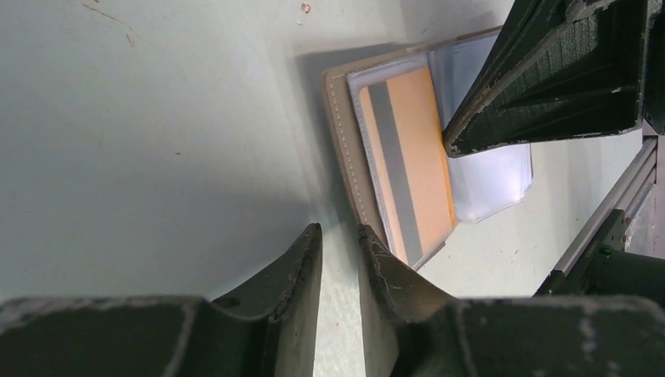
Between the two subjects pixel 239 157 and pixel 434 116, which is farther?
pixel 434 116

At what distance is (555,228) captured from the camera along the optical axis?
324 millimetres

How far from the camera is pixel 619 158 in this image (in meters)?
0.434

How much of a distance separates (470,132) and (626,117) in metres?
0.062

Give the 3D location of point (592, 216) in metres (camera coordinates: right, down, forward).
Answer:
(0.291, 0.031, 0.398)

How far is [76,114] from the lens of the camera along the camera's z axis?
0.100 meters

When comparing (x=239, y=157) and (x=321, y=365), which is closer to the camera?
(x=239, y=157)

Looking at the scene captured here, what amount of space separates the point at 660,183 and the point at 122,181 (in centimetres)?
74.1

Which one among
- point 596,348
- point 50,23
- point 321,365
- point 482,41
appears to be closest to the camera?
point 596,348

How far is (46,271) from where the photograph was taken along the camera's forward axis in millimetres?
99

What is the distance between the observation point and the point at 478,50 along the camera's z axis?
0.200 meters

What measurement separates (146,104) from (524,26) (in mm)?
141

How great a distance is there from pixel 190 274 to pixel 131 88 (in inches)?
2.41

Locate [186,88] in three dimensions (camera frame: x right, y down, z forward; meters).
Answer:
(-0.046, -0.032, 0.117)

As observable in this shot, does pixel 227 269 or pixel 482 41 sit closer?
pixel 227 269

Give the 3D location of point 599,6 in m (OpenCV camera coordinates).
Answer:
(0.089, -0.061, 0.119)

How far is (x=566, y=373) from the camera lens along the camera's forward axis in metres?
0.029

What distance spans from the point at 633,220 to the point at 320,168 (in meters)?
0.526

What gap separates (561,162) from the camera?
31.8 cm

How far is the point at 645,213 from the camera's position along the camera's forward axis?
527mm

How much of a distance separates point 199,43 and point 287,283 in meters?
0.083

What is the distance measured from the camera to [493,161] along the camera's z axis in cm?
20.2

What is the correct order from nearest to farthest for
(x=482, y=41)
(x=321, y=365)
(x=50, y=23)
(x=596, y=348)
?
(x=596, y=348) → (x=50, y=23) → (x=321, y=365) → (x=482, y=41)
